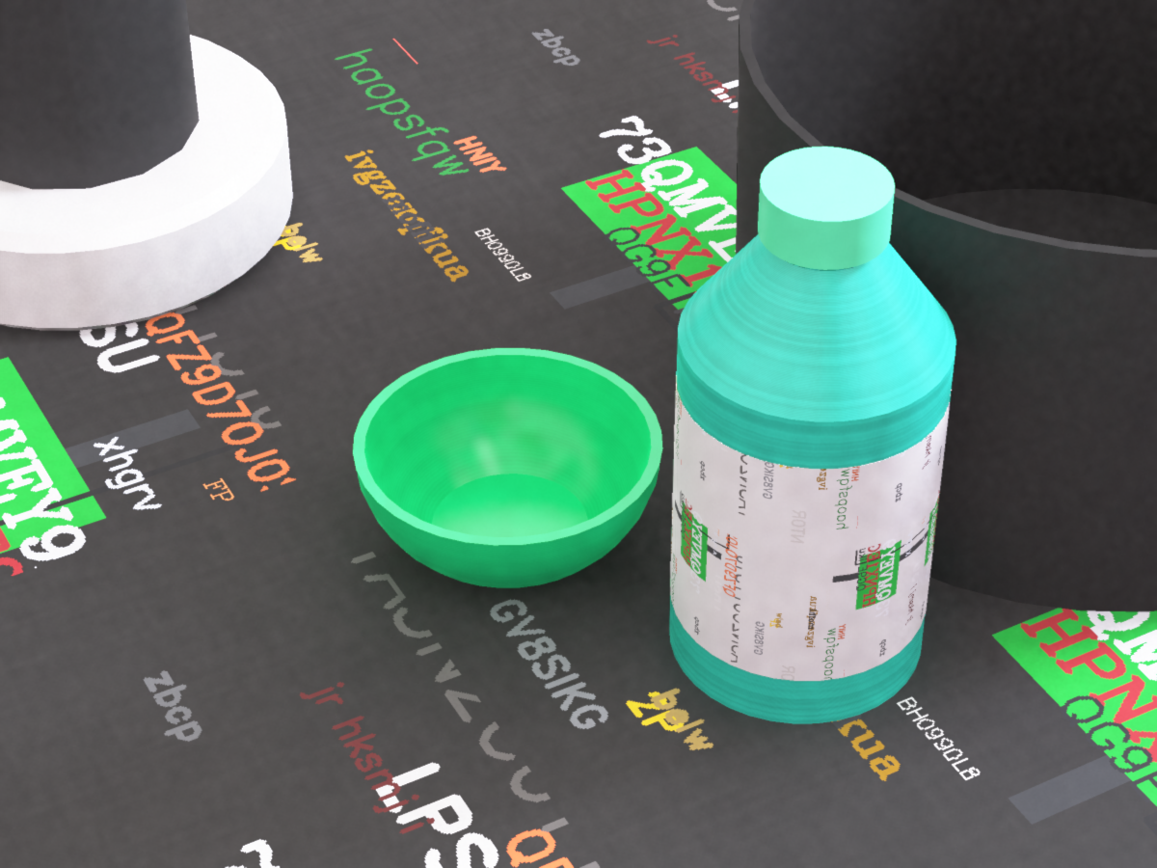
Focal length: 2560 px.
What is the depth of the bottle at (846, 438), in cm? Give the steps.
Real size ≈ 6.4 cm
Edges: (675, 420), (944, 449)
Size in pixels = √((944 − 675)² + (449 − 420)²) = 271 px
Distance = focal length × real size / size in pixels = 2560 × 6.4 / 271 = 60.5 cm
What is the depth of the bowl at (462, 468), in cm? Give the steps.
Real size ≈ 7.8 cm
Edges: (356, 468), (659, 468)
Size in pixels = 659 − 356 = 303 px
Distance = focal length × real size / size in pixels = 2560 × 7.8 / 303 = 65.9 cm
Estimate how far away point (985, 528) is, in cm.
65.8
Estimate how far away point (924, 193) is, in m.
0.806
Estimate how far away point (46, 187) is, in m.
0.758
